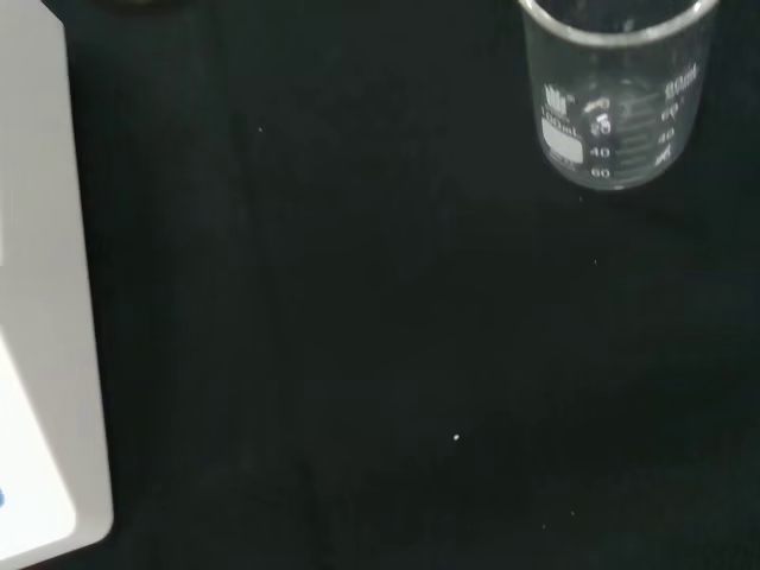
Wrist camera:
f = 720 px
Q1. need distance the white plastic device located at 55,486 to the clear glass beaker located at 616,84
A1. 19.7 cm

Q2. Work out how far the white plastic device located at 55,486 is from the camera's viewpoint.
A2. 21.9 cm

